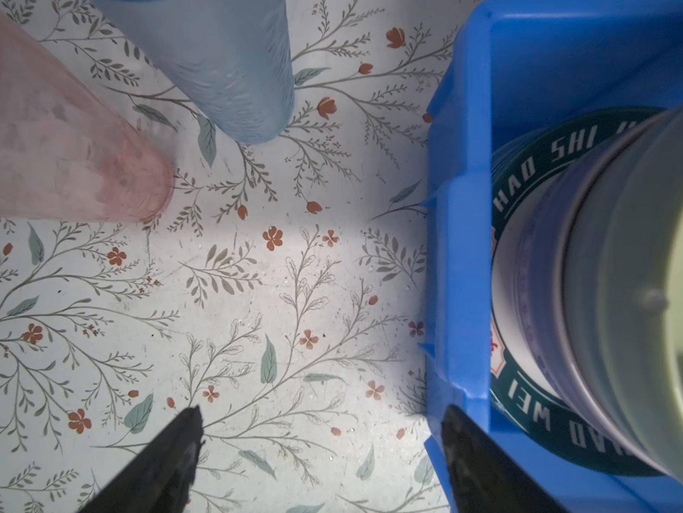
nearer the camera, the spot at pixel (594, 211) or the spot at pixel (498, 261): spot at pixel (594, 211)
the spot at pixel (188, 432)/the spot at pixel (152, 396) closer to camera: spot at pixel (188, 432)
Euclidean the spot at pixel (152, 396)–the spot at pixel (89, 438) (cm): 6.1
